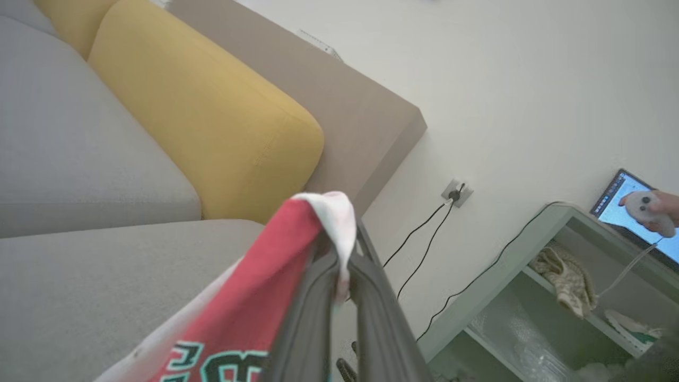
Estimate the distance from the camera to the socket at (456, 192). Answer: around 84.1 centimeters
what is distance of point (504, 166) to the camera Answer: around 82.3 centimeters
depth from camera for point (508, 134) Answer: around 81.7 centimeters
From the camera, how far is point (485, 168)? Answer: around 83.8 centimeters
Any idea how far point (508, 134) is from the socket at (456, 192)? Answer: around 24.5 centimeters
